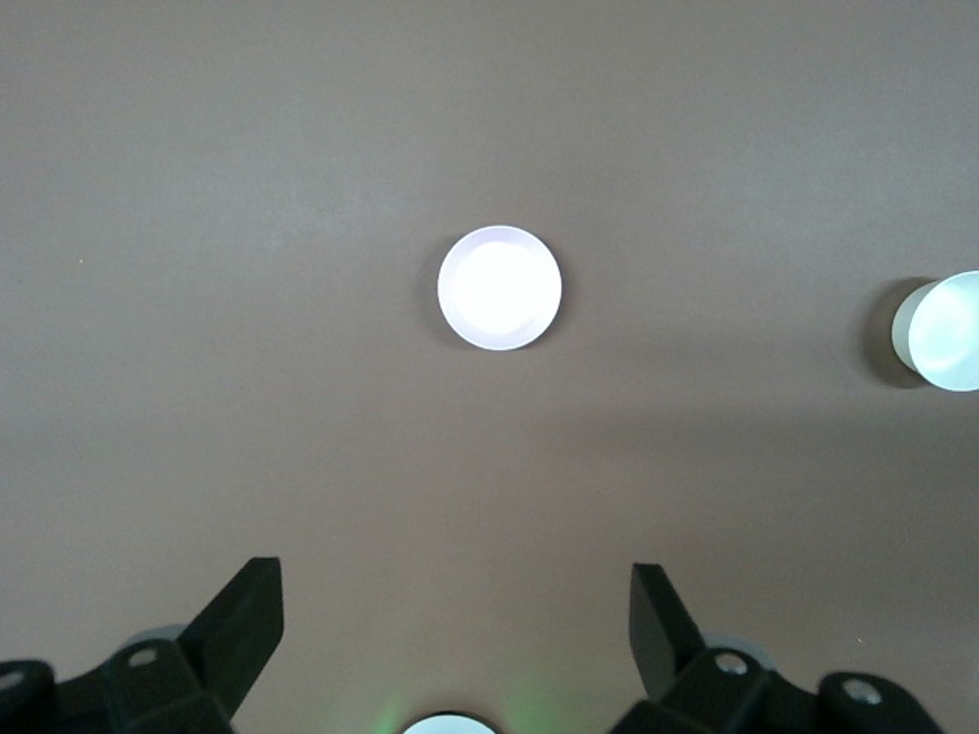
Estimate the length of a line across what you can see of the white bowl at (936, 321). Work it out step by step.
Actual size ≈ 10.2 cm
Opposite edges: (935, 282), (935, 384)
Apparent size = 384 − 282 = 102 px
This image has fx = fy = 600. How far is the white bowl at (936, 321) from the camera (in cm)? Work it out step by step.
Distance from the camera = focal length × actual size ÷ apparent size = 600 × 10.2 ÷ 102 = 60.0 cm
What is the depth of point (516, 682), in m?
0.684
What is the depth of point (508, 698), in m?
0.688
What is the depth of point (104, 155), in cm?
59.0
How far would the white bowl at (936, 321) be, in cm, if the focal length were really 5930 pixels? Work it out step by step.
Distance from the camera = focal length × actual size ÷ apparent size = 5930 × 10.2 ÷ 102 = 593.0 cm
